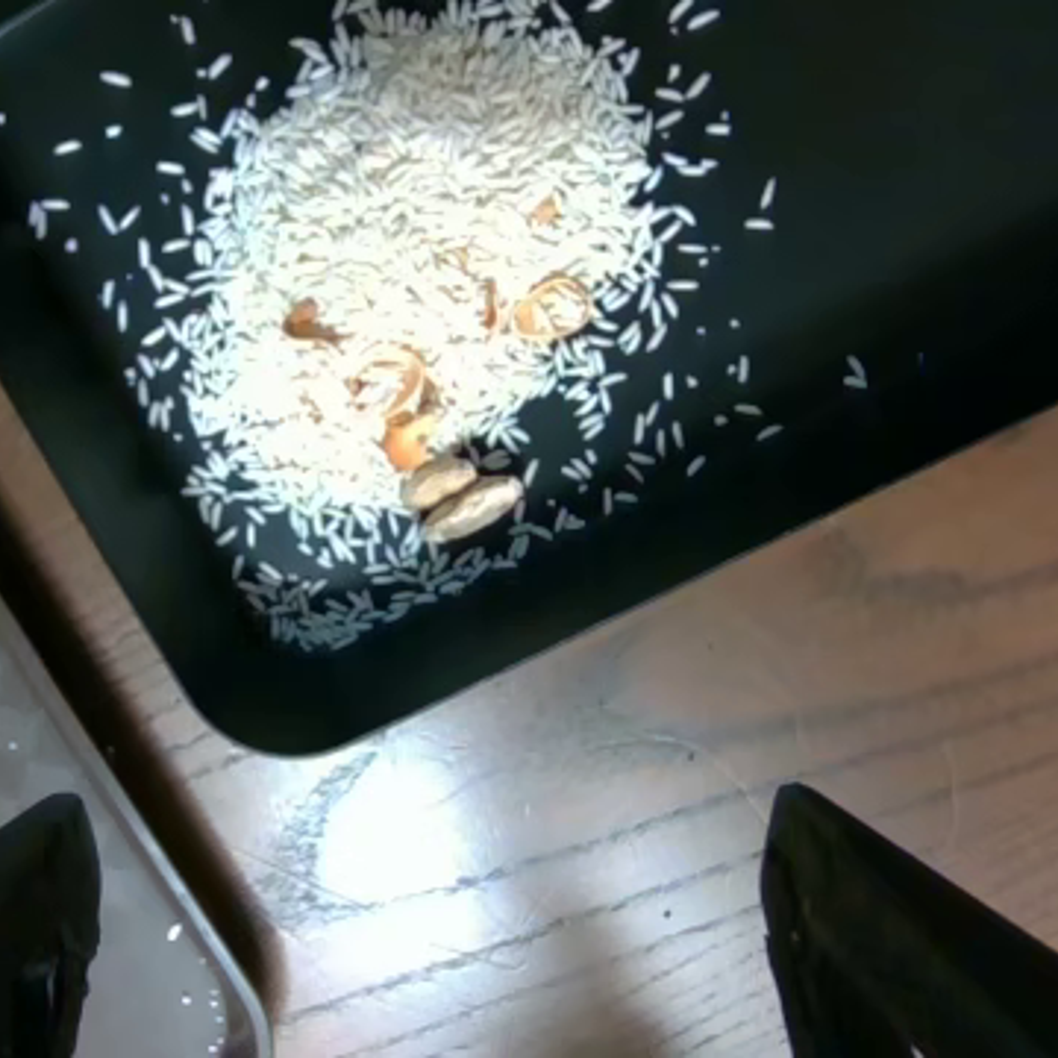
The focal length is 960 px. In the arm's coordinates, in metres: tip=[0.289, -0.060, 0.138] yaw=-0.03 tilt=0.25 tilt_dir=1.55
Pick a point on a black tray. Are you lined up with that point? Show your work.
Black tray: pixel (1018, 239)
Where the gripper would land: (415, 560)
Offset right in the picture ≈ 0.142 m
Offset up in the picture ≈ 0.078 m
Picture right, in the arm's axes = (cos(yaw), sin(yaw)) = (cos(-0.03), sin(-0.03)) = (1.000, -0.030)
Picture up, in the arm's axes = (-sin(yaw), cos(yaw)) = (0.030, 1.000)
Move = offset right × picture right + offset up × picture up = 0.142 × (1.000, -0.030) + 0.078 × (0.030, 1.000) = (0.144, 0.074) m
New position = tip + move = (0.289, -0.060) + (0.144, 0.074) = (0.433, 0.014) m
Length of the move = √(0.144² + 0.074²) = 0.162 m
Lined up (within 0.02 m)? 0.162 ≥ 0.02, so no
